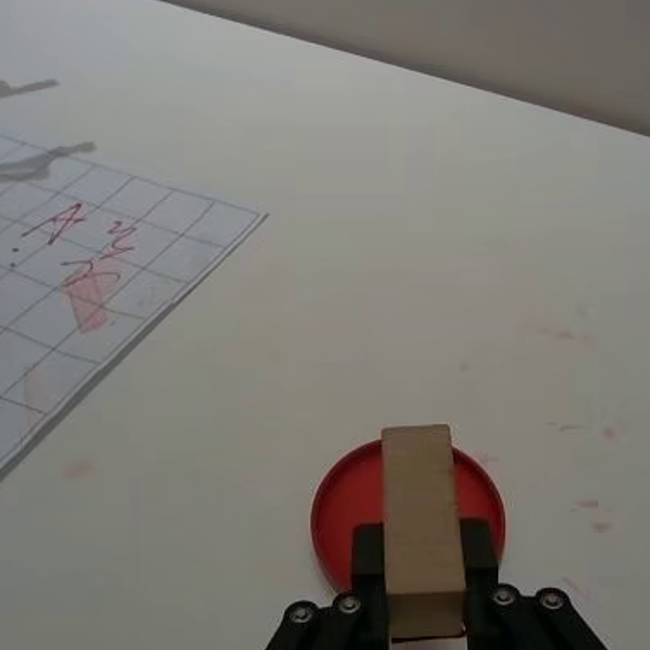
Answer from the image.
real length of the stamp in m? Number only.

0.051

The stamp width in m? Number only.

0.018

